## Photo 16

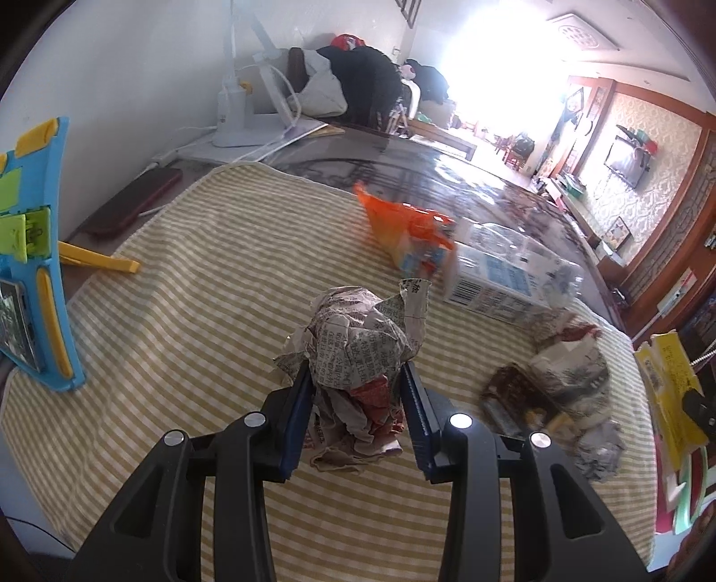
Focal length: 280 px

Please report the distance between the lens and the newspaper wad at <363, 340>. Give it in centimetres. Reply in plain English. The camera sees the newspaper wad at <363, 340> at a depth of 9 centimeters.
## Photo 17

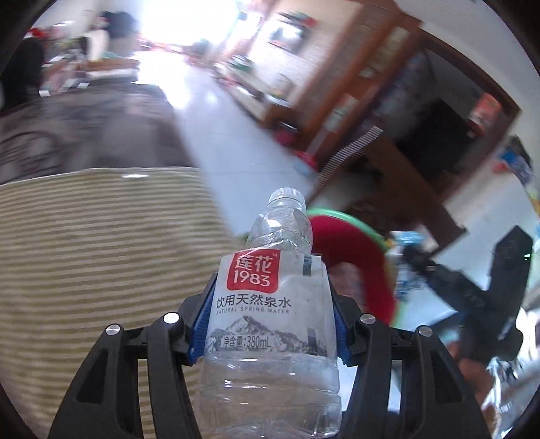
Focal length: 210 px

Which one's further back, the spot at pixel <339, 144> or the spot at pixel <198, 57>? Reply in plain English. Of the spot at pixel <339, 144> and the spot at pixel <198, 57>, the more distant from the viewpoint is the spot at pixel <198, 57>.
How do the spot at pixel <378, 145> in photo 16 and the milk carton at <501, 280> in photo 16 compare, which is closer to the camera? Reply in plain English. In the depth comparison of the spot at pixel <378, 145> in photo 16 and the milk carton at <501, 280> in photo 16, the closer one is the milk carton at <501, 280> in photo 16.
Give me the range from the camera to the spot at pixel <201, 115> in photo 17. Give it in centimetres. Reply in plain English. The spot at pixel <201, 115> in photo 17 has a depth from the camera of 192 centimeters.
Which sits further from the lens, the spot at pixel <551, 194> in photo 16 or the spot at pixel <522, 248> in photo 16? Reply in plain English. When the spot at pixel <522, 248> in photo 16 and the spot at pixel <551, 194> in photo 16 are compared by camera distance, the farther is the spot at pixel <551, 194> in photo 16.
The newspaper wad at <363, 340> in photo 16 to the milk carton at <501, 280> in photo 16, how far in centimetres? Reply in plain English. The straight-line distance between the newspaper wad at <363, 340> in photo 16 and the milk carton at <501, 280> in photo 16 is 20 centimeters.
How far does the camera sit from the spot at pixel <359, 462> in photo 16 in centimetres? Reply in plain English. The camera is separated from the spot at pixel <359, 462> in photo 16 by 10 centimeters.
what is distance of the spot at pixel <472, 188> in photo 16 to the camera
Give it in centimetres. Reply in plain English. Along the camera's viewing axis, the spot at pixel <472, 188> in photo 16 is 48 centimeters out.
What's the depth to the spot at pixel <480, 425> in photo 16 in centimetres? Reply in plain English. From where the picture was taken, the spot at pixel <480, 425> in photo 16 is about 7 centimeters away.
